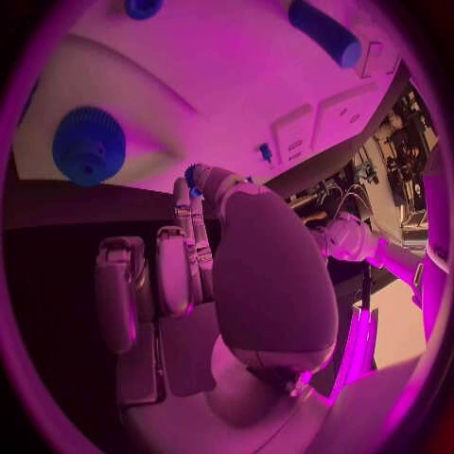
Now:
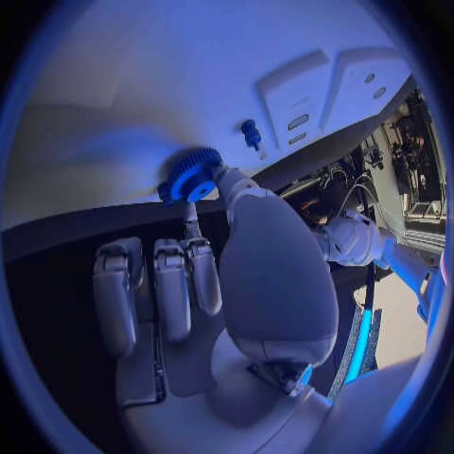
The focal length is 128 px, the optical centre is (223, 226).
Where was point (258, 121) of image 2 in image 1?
[270, 144]
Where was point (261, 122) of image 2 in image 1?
[272, 145]
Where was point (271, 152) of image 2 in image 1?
[277, 165]
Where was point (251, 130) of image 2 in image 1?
[266, 150]
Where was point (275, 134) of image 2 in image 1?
[280, 153]
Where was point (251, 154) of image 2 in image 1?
[262, 166]
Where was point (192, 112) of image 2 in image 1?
[238, 135]
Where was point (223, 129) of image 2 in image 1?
[250, 147]
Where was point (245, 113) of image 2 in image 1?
[262, 139]
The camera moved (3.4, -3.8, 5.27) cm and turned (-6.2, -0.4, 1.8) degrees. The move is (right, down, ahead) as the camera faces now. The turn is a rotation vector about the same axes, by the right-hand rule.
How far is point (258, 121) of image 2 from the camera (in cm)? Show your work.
Match in image 1: (270, 144)
Lens distortion: too large to triangulate
Estimated depth ≈ 9.7 cm
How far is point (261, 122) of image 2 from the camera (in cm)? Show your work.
Match in image 1: (272, 145)
Lens distortion: too large to triangulate
Estimated depth ≈ 10.0 cm
